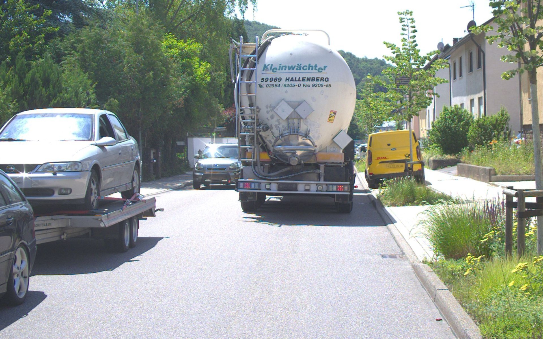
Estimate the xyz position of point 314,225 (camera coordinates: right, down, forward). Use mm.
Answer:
(859, 1123, 18366)

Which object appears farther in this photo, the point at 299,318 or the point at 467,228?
the point at 467,228

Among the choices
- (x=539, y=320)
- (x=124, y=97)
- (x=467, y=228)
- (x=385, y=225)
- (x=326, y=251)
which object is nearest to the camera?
(x=539, y=320)

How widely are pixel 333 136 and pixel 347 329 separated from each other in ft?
37.1

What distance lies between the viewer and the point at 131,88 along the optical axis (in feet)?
115

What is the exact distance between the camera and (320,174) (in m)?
19.2

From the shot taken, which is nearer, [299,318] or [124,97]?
[299,318]

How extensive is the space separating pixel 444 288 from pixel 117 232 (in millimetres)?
5286

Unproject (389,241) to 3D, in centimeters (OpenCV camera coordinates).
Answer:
(193, 121, 1554)

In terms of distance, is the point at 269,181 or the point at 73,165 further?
the point at 269,181

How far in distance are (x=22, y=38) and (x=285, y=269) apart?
25149 mm

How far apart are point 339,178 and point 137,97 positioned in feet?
55.9

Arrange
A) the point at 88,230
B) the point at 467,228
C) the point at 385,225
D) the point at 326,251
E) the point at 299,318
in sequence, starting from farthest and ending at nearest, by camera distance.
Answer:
the point at 385,225 → the point at 326,251 → the point at 88,230 → the point at 467,228 → the point at 299,318

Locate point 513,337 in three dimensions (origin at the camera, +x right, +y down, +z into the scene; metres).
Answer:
(1.76, 1.23, 7.02)

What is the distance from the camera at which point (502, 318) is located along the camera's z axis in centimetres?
777

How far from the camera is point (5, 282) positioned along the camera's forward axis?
8474 mm

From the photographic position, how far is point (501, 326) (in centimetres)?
744

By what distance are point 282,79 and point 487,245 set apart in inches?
339

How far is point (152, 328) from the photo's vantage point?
807 centimetres

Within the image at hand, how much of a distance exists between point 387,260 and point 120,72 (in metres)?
23.3

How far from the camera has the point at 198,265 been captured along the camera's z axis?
1221 cm

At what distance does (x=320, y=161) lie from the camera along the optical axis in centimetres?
1973

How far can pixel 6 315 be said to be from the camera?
864 cm
